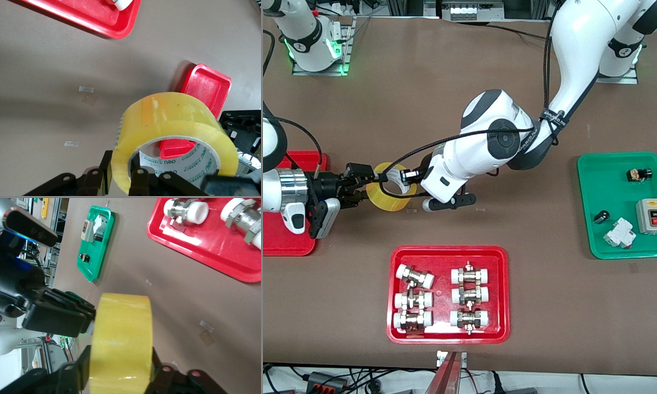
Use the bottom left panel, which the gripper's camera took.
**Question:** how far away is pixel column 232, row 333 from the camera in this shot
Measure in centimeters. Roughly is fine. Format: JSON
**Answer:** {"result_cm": 30}

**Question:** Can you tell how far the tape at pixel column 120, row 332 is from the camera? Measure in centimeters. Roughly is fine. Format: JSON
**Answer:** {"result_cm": 13}

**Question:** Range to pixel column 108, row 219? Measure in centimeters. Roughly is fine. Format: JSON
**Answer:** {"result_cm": 63}

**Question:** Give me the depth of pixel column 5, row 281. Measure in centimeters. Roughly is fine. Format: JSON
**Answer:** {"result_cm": 19}

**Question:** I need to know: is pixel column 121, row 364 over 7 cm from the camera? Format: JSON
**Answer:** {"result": true}

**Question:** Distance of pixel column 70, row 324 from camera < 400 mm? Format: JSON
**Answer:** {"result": true}

